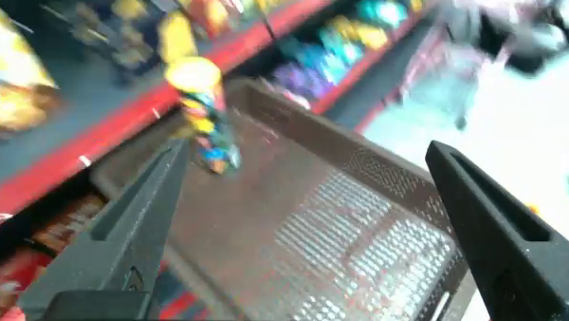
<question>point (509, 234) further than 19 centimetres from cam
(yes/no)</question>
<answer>No</answer>
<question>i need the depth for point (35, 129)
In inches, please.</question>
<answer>19.9 inches</answer>
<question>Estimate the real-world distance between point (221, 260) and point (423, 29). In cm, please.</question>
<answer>231.2 centimetres</answer>
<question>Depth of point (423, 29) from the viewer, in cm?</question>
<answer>220.7 centimetres</answer>
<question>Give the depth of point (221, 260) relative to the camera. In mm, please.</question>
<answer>519 millimetres</answer>
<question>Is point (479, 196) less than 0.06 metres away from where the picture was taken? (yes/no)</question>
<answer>No</answer>
